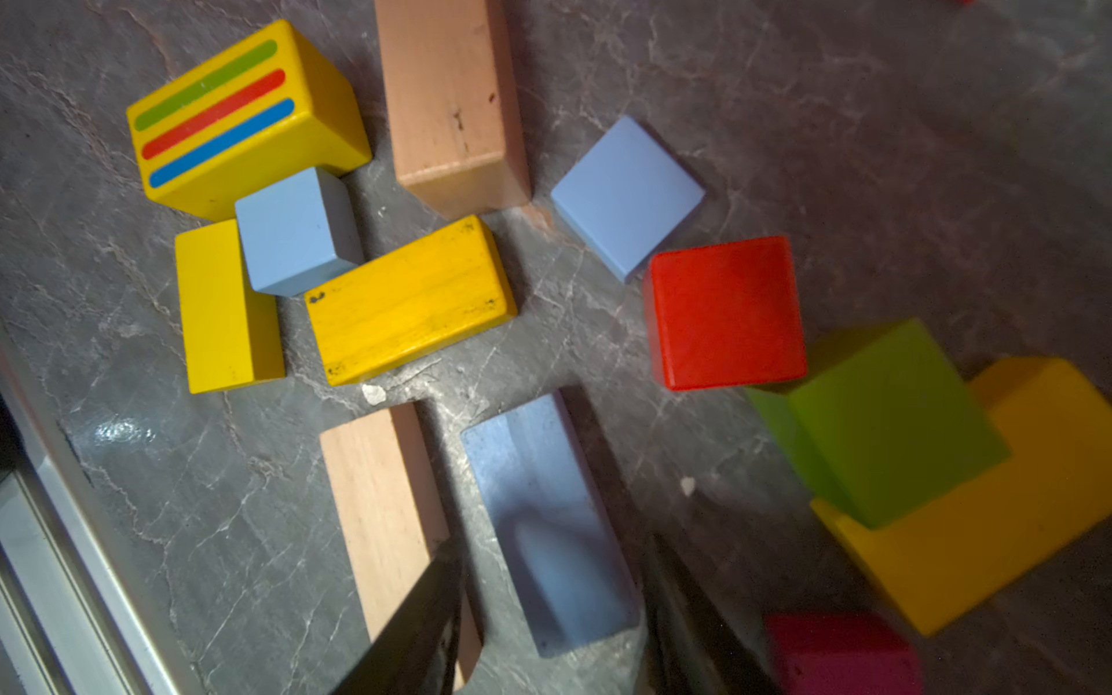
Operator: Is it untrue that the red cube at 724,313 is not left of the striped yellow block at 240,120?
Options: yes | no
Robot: no
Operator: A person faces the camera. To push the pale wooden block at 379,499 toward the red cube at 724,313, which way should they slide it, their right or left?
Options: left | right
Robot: left
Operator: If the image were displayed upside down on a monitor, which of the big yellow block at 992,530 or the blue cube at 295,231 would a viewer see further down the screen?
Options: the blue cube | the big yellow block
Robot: the blue cube
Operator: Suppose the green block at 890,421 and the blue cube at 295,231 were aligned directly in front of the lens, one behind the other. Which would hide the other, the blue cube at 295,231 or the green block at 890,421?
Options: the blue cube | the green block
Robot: the green block
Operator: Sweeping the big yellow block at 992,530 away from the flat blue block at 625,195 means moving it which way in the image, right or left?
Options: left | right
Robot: right
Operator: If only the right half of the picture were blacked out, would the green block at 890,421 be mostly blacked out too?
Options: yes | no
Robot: yes
